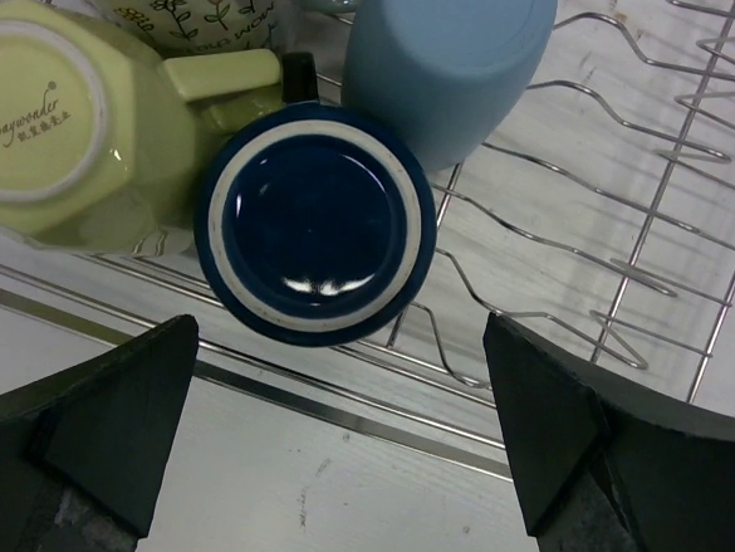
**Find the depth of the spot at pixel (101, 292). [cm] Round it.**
About 27 cm.

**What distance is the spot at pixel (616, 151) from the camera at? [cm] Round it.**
About 28 cm.

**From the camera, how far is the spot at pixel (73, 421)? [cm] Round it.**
About 9 cm.

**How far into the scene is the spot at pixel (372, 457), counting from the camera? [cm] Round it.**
About 29 cm.

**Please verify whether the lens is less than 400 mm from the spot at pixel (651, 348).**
Yes.

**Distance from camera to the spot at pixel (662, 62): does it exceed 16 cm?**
Yes.

